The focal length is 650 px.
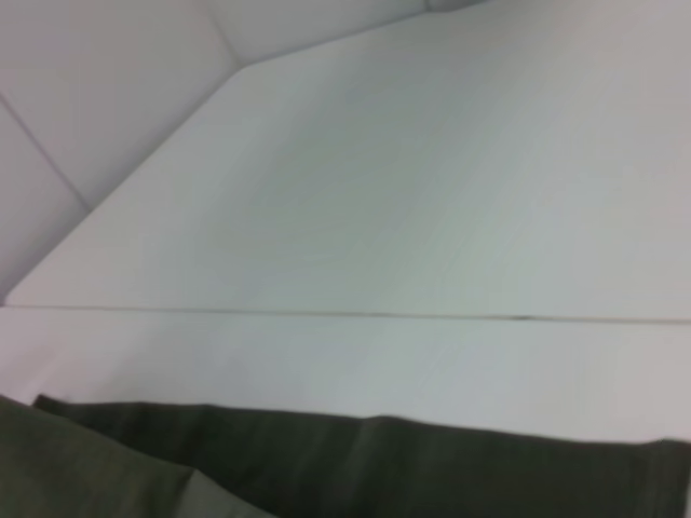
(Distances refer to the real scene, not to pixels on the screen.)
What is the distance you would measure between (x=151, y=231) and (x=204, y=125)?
308 millimetres

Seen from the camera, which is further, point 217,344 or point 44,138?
point 44,138

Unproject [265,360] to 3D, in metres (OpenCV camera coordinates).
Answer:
(-0.067, 0.076, 0.505)

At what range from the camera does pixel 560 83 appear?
0.647 m

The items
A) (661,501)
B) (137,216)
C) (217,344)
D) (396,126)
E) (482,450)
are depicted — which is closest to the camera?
(661,501)

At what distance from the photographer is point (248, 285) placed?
60.6 cm

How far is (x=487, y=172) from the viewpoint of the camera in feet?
1.901

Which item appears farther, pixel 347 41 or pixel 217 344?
pixel 347 41

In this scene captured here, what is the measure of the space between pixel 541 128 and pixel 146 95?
2.318ft

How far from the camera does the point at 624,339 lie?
1.233 feet

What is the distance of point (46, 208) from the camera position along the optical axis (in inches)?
37.22

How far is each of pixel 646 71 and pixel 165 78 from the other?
2.542 feet

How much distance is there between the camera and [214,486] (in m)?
0.416

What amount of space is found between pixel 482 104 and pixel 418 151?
8.8 cm

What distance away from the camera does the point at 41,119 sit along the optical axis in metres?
0.933

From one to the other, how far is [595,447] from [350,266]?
27.3 centimetres

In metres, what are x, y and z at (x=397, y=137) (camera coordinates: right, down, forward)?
(0.051, -0.136, 0.714)

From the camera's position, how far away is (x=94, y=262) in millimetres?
819

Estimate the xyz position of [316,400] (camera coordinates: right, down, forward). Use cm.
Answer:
(-2.4, 9.4, 44.5)

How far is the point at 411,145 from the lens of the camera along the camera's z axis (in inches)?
26.98

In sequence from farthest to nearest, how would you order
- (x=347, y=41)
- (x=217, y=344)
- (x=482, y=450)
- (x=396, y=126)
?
(x=347, y=41) → (x=396, y=126) → (x=217, y=344) → (x=482, y=450)

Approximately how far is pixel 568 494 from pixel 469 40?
2.179 ft

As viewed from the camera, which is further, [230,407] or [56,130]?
[56,130]
